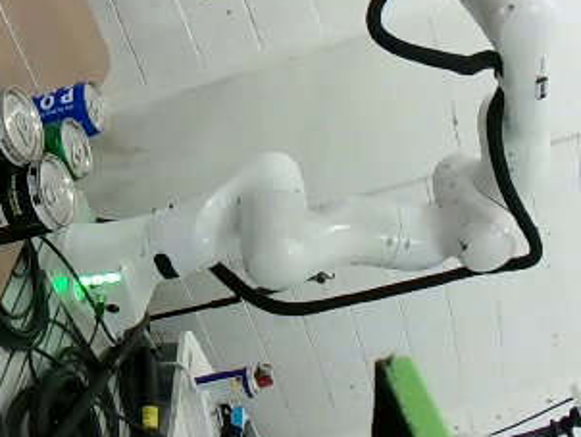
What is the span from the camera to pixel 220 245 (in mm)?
1048

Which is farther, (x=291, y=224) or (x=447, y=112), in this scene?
(x=447, y=112)

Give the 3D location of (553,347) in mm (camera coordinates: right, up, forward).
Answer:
(1081, -534, 2692)

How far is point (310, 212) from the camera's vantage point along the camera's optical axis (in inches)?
40.59

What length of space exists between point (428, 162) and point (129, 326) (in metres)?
1.312

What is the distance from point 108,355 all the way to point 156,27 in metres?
1.175

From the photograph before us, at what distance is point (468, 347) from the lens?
2.657 meters

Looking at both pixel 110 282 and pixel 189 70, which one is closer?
pixel 110 282

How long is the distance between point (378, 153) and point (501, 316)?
2.949 ft

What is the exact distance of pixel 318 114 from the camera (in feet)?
6.853

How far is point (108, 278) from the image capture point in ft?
3.453

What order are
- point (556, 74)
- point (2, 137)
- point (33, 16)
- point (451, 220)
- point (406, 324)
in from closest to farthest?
1. point (2, 137)
2. point (33, 16)
3. point (451, 220)
4. point (556, 74)
5. point (406, 324)

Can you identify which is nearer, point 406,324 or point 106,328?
point 106,328

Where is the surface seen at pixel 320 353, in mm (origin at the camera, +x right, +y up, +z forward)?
(121, -520, 2659)

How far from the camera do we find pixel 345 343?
263.0 cm

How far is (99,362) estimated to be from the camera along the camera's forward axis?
108.3cm

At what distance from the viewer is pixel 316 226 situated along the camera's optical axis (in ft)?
3.305

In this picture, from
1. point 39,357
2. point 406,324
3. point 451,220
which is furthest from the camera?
point 406,324

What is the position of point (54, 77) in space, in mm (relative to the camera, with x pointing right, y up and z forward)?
(-307, 183, 858)

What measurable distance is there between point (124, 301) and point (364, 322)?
5.269 feet

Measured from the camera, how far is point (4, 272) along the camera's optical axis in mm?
641

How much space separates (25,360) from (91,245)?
9.37 inches

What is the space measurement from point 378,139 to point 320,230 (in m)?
1.181
